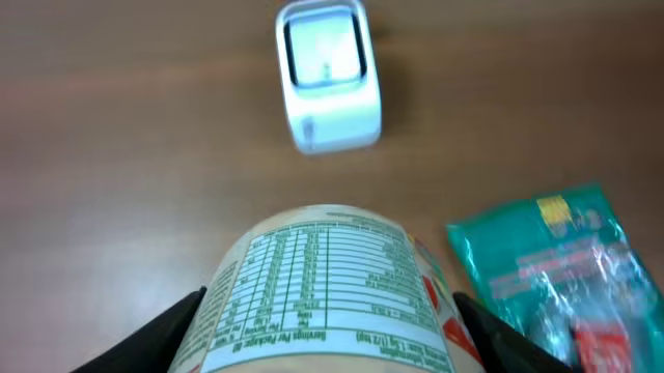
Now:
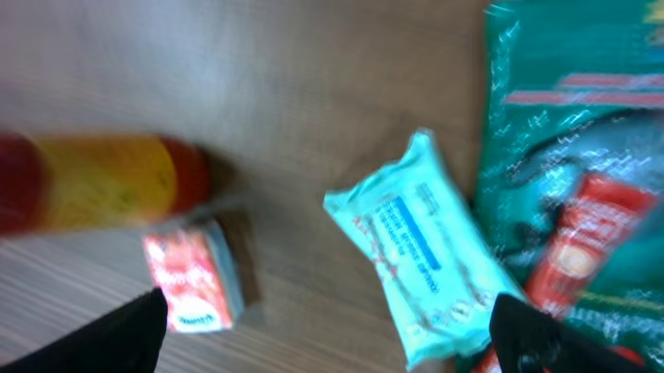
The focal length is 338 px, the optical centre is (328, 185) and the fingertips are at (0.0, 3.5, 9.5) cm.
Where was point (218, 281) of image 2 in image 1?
out of view
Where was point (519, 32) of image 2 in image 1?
[471, 239]
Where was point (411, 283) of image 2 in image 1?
out of view
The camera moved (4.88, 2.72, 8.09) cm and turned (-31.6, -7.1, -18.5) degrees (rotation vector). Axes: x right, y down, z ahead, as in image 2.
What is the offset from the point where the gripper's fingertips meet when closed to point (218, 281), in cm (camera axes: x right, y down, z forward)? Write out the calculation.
Match in image 1: out of view, so can't triangulate
Estimated depth ≈ 22.8 cm
Right of the camera = (x − centre x) × depth / focal length = (218 − 328) × 22.8 / 338 = -7.4 cm
Down from the camera = (y − centre y) × depth / focal length = (281 − 185) × 22.8 / 338 = 6.5 cm
Offset = (right, down, depth) − fingertips = (-7.4, 6.5, 22.8) − (0.0, 3.5, 9.5) = (-7.4, 3.0, 13.3) cm
Is that point where the fingertips would close? no
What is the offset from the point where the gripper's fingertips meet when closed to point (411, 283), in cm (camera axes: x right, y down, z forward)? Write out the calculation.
Match in image 1: out of view, so can't triangulate
Estimated depth ≈ 20.0 cm
Right of the camera = (x − centre x) × depth / focal length = (411 − 328) × 20.0 / 338 = 4.9 cm
Down from the camera = (y − centre y) × depth / focal length = (283 − 185) × 20.0 / 338 = 5.8 cm
Offset = (right, down, depth) − fingertips = (4.9, 5.8, 20.0) − (0.0, 3.5, 9.5) = (4.9, 2.3, 10.5) cm
Is that point where the fingertips would close? no
